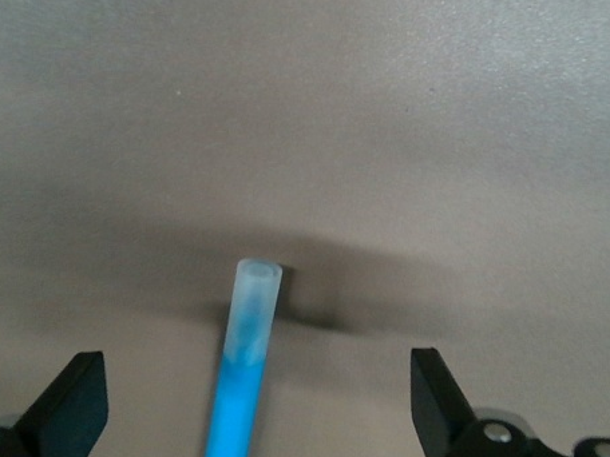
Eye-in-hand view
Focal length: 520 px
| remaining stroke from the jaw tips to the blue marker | 1.6 cm |
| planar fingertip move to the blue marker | left 0.8 cm, down 1.4 cm |
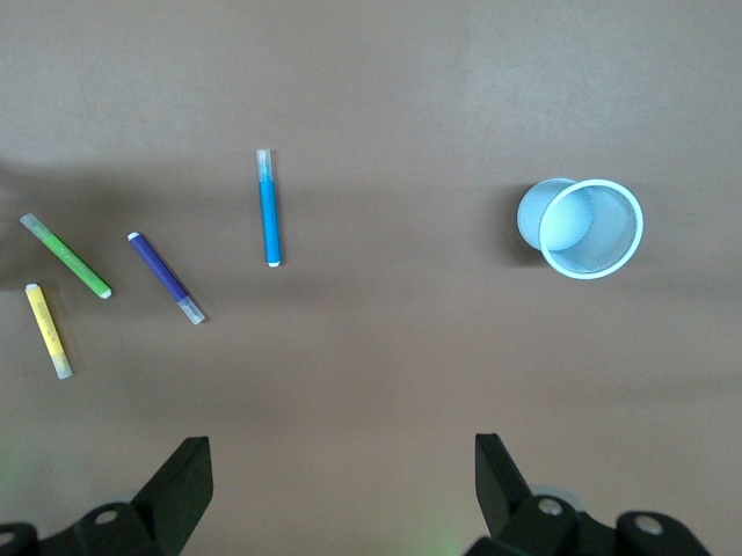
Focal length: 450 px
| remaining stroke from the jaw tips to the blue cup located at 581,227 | 32.9 cm |
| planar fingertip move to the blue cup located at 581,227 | right 23.9 cm, up 7.9 cm |
